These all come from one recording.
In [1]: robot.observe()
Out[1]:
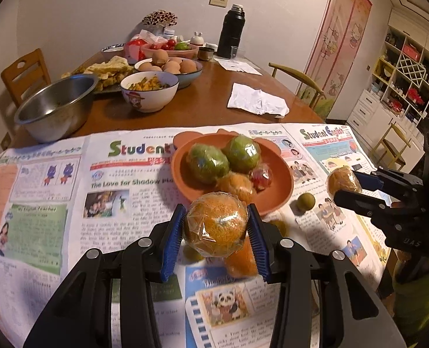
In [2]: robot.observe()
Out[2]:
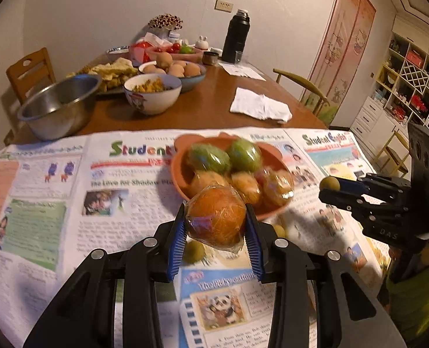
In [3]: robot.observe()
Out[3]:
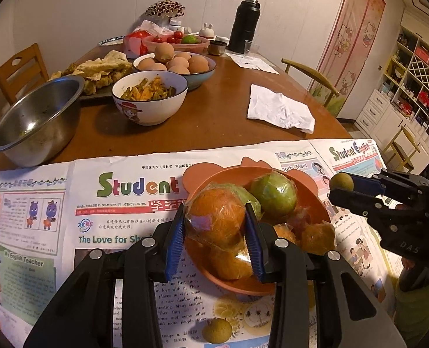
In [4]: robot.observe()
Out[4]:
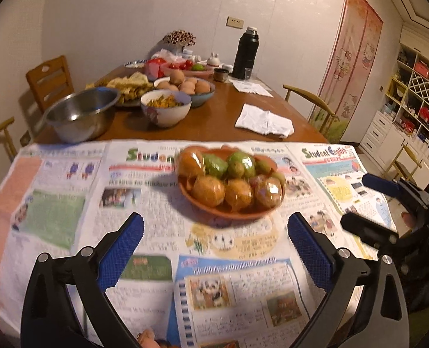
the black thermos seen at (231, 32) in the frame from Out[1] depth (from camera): 64 cm.
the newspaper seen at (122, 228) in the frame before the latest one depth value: 15 cm.
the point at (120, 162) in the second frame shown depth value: 22 cm.
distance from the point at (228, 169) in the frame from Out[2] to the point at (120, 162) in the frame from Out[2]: 14 cm.
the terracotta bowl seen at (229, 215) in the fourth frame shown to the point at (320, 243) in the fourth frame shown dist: 14 cm.
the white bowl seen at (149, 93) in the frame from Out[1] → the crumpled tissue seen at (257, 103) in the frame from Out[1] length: 27 cm.
